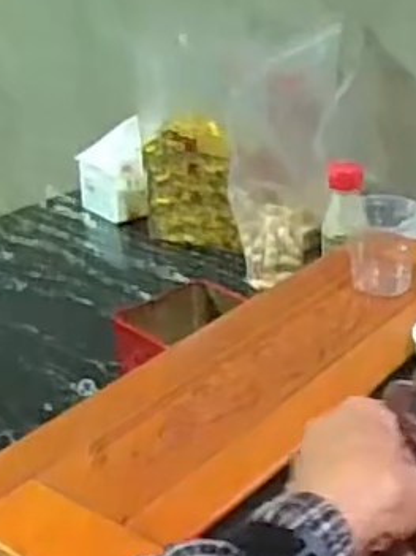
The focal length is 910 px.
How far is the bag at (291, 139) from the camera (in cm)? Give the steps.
Endpoints: (292, 40), (261, 289)
True span ≈ 26.1 cm
Apparent span = √((292 - 261)² + (289 - 40)²) = 251 px
Depth = focal length × true span / apparent span = 910 × 26.1 / 251 = 94.6 cm
